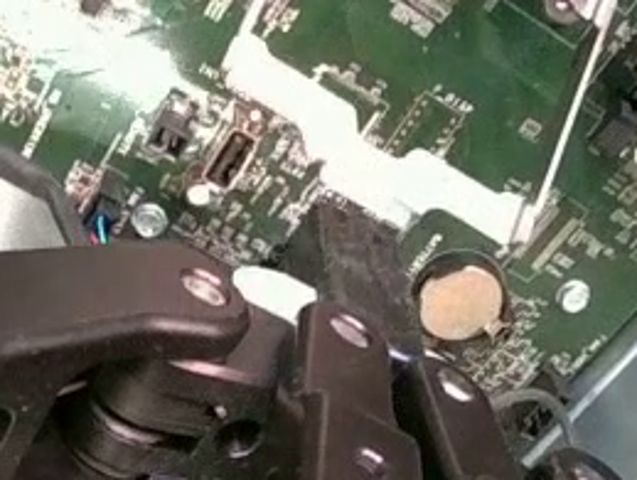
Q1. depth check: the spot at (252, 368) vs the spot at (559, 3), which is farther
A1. The spot at (559, 3)

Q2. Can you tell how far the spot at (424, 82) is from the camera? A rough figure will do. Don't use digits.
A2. Two hundred eleven millimetres

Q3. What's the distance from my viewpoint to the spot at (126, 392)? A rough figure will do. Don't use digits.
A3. One hundred eleven millimetres

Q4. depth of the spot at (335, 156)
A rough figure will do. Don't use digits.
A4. One hundred sixty-two millimetres

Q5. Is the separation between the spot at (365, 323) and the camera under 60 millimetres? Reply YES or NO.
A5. NO

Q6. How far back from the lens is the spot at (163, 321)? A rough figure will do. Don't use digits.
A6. One hundred five millimetres

